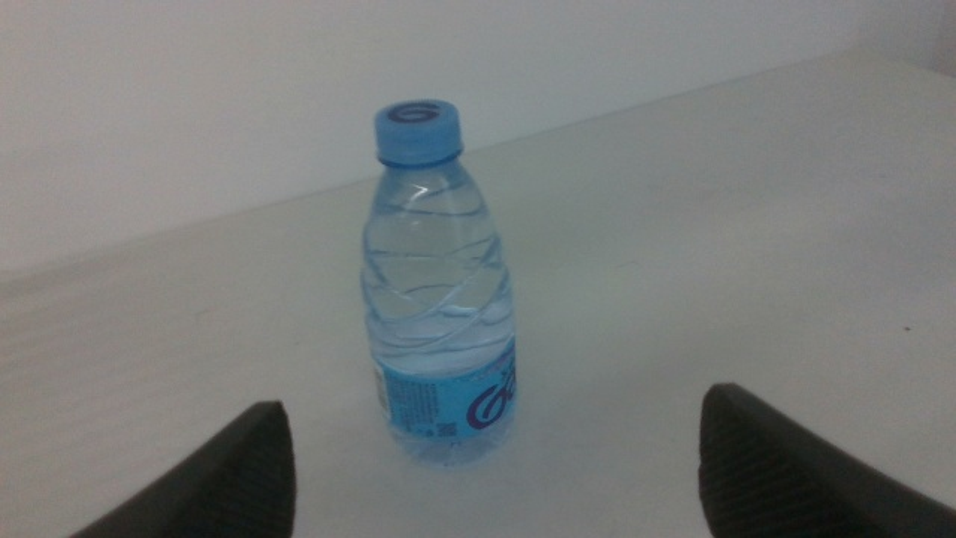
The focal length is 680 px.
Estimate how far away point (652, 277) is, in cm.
46.2
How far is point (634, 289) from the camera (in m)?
0.452
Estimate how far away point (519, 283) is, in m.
0.465
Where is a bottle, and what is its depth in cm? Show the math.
Position in the image: (439, 372)
Opposite edges: (364, 291), (508, 275)
Apparent size = √((508 - 364)² + (291 - 275)²) = 145 px
Actual size ≈ 6.1 cm
Depth = focal length · actual size / apparent size = 680 · 6.1 / 145 = 28.6 cm
